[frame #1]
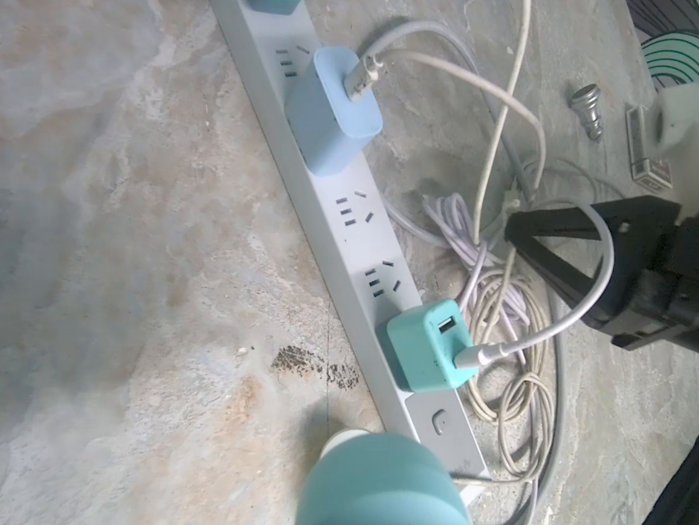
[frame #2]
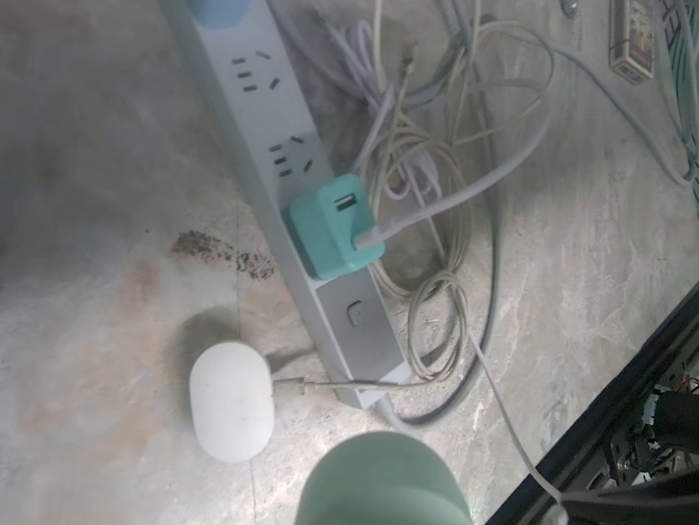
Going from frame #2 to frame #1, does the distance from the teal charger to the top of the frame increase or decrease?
increase
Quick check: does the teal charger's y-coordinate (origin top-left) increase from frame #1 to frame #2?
no
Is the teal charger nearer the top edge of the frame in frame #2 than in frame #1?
yes
